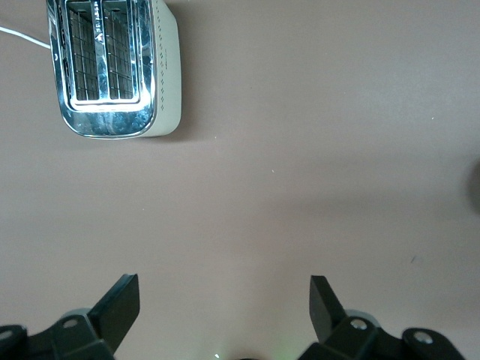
Project the fingertip-to-toaster at (115,48) vector onto the approach axis: how long is it in cm?
=> 31.3 centimetres
Hand frame: the toaster at (115,48)'s up/down offset from the tool axis in cm?
=> 24.8 centimetres up
For alignment with the toaster at (115,48), is a rightward move of the end effector required?
=> no
